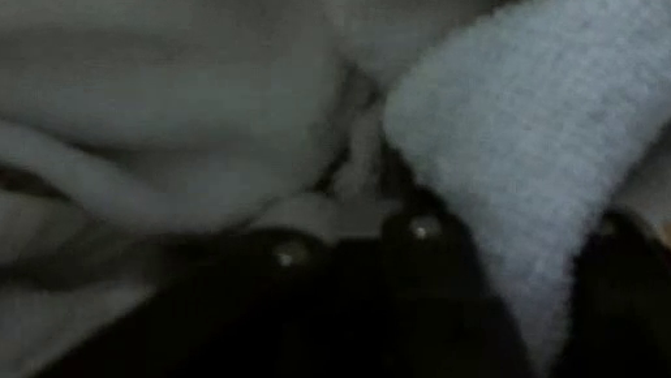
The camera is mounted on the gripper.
Next: depth of the towel located at 166,39 minus depth of the spot at 467,214. Use mm. Use a full sentence. The difference in camera distance, the towel located at 166,39 minus the spot at 467,214, is 27 millimetres.
How much deeper does the spot at 48,65 sit in the image than the spot at 473,347? Use mm. Use a full sentence. The spot at 48,65 is more remote from the camera than the spot at 473,347 by 68 millimetres.
What's the distance from my viewpoint to the spot at 371,78? Use mm. Use a full sentence. The spot at 371,78 lies at roughly 157 millimetres from the camera.
Estimate the real-world distance between the spot at 473,347 and the towel located at 166,39. Use mm. Use a full sentence. The spot at 473,347 and the towel located at 166,39 are 86 millimetres apart.
From where this photo was taken, how far away is the spot at 284,258? Use mm. Use a full sentence. The camera sees the spot at 284,258 at a depth of 122 millimetres.
